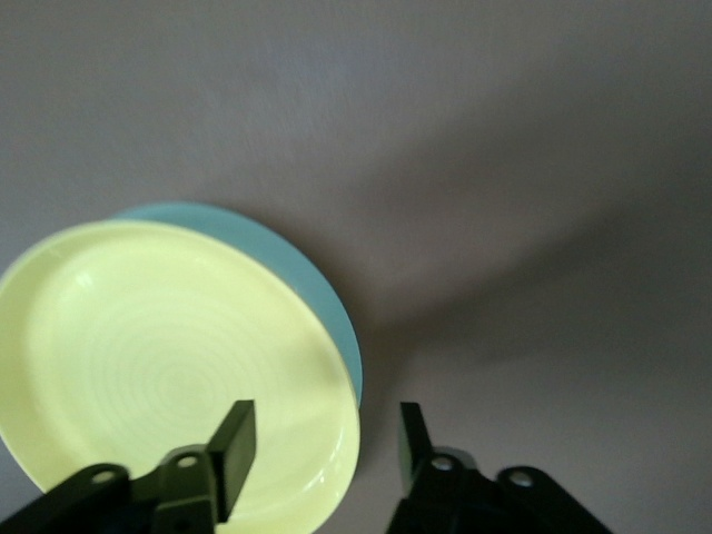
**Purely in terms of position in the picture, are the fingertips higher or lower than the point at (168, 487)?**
higher

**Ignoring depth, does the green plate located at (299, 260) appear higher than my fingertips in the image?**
yes

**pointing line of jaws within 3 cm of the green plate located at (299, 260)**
no

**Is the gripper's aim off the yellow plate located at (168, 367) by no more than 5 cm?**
no

